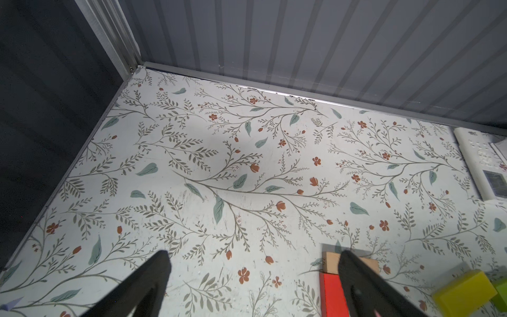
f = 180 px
Q1. Does reaching the red block at (x=330, y=289) mean moving the hand left or right?
A1. Going by the photo, right.

Q2. Does reaching the tan block at (x=330, y=258) mean moving the hand left or right?
A2. Going by the photo, right.

Q3. Does reaching the yellow block at (x=463, y=302) mean moving the hand left or right?
A3. Going by the photo, right.

Q4. how much further forward from fingertips to the red block at (x=330, y=289)
Round it.
A4. That'd be 7 centimeters.

Q5. In the gripper frame, how far must I translate up or down so I'm aligned with the yellow block at (x=463, y=302)? Round it.
A5. 18 centimeters down in the wrist view.

Q6. In the approach direction, what's the distance between the fingertips and the yellow block at (x=463, y=302)? Round it.
A6. 7 centimeters more.

Q7. How far does the arm still need to advance before the fingertips are even with the tan block at (x=330, y=258)? Round it.
A7. 10 centimeters forward.

